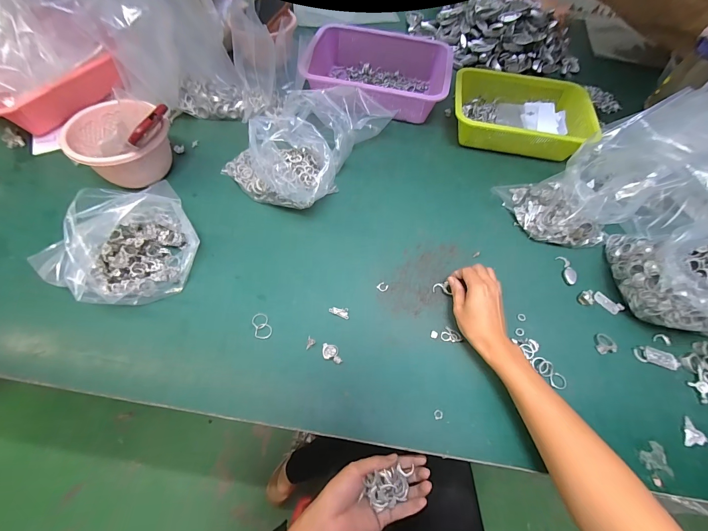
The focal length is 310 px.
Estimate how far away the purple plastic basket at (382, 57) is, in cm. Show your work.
Endpoints: (301, 57), (450, 89)
Actual size ~ 33.5 cm
Size in pixels = sqrt((450 - 301)**2 + (89 - 57)**2) = 152 px
Distance = focal length * actual size / size in pixels = 310 * 33.5 / 152 = 68.3 cm
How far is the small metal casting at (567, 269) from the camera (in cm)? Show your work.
Endpoints: (562, 256), (572, 285)
Actual size ~ 4.9 cm
Size in pixels = sqrt((572 - 562)**2 + (285 - 256)**2) = 31 px
Distance = focal length * actual size / size in pixels = 310 * 4.9 / 31 = 49.0 cm
